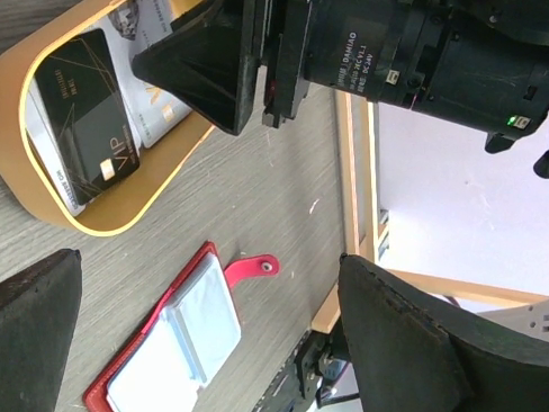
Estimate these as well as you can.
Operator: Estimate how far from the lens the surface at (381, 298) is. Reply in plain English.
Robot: The estimated depth of the surface at (381, 298) from the camera is 11.1 cm.
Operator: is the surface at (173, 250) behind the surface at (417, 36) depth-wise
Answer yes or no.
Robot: yes
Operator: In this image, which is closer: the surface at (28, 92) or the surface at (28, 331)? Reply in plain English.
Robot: In this photo, of the surface at (28, 92) and the surface at (28, 331), the one closer to the camera is the surface at (28, 331).
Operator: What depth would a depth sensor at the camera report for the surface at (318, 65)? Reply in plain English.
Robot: From the lens, the surface at (318, 65) is about 22.2 cm away.
